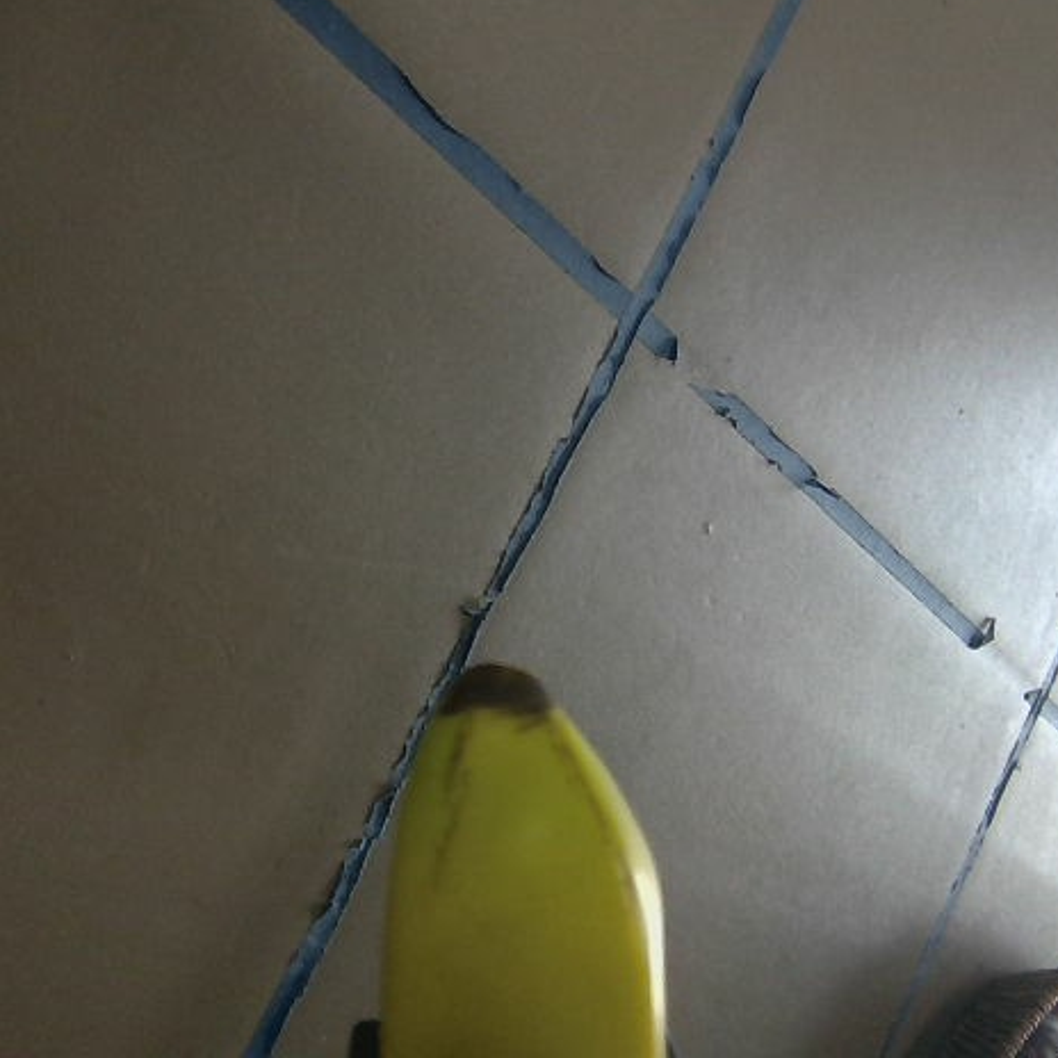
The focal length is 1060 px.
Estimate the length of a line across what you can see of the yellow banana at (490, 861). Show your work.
Physical size ≈ 2.9 cm
Edge pixels: (395, 861), (650, 861)
Size in pixels = 650 - 395 = 255 px
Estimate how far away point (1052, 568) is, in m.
0.56
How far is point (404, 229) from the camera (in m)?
0.29
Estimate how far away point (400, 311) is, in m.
0.30
